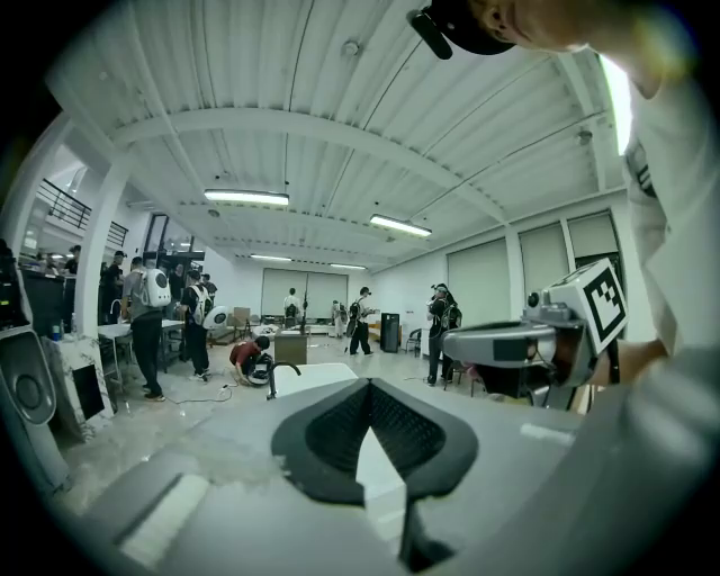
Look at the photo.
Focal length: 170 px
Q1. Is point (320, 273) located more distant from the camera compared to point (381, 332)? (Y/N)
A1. Y

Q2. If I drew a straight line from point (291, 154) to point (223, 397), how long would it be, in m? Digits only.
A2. 3.03

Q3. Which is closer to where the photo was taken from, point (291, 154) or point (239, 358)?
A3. point (291, 154)

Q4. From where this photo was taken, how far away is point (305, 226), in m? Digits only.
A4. 3.44

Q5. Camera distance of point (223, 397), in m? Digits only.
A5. 1.52

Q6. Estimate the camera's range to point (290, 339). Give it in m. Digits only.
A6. 2.26

